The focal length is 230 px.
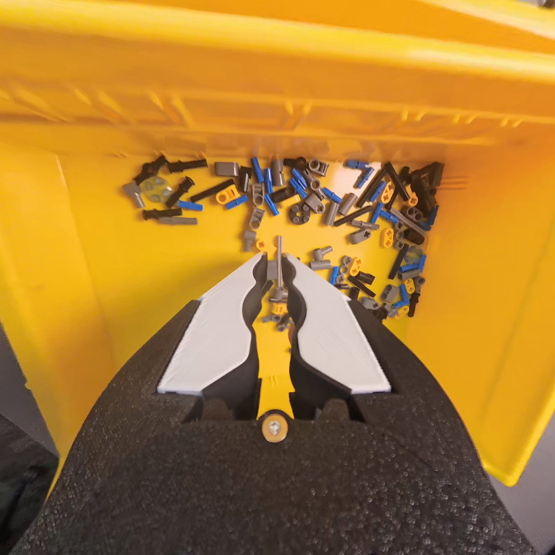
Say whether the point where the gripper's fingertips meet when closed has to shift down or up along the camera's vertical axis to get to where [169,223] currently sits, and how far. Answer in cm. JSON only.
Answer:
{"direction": "up", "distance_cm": 2.2}

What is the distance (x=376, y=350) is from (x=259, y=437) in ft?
0.14

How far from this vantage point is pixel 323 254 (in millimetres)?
175

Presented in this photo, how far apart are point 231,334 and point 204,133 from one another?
0.319 feet

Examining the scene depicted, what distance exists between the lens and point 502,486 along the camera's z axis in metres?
0.24

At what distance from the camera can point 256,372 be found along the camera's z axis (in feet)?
0.26

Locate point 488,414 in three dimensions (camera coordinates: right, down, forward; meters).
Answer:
(0.142, 0.093, 0.157)

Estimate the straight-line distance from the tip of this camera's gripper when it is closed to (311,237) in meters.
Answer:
0.04

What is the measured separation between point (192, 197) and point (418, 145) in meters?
0.14

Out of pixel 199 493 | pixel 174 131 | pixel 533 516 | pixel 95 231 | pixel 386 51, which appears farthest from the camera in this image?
pixel 533 516

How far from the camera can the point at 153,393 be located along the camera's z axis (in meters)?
0.06

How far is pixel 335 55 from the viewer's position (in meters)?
0.06

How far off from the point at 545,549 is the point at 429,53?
1.878 ft

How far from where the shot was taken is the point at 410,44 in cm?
6.2

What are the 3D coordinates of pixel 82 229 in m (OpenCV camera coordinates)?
(-0.128, -0.031, 0.153)

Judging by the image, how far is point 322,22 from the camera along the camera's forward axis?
0.08 m

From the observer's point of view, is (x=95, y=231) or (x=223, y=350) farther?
(x=95, y=231)

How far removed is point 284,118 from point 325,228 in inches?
3.59

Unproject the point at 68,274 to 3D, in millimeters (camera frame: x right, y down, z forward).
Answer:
(-131, -2, 146)

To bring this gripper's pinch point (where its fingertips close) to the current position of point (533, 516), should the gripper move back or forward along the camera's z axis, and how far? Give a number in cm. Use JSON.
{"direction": "forward", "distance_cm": 11.7}

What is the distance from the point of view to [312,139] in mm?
122

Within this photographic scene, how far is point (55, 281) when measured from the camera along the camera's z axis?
0.14 metres

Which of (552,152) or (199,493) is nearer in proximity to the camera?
(199,493)

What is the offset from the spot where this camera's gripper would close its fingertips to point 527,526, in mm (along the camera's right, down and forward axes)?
(296, 309, 124)

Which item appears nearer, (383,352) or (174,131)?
(383,352)

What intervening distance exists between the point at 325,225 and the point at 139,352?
0.473 ft

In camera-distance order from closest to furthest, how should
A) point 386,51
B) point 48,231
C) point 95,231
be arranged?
point 386,51
point 48,231
point 95,231
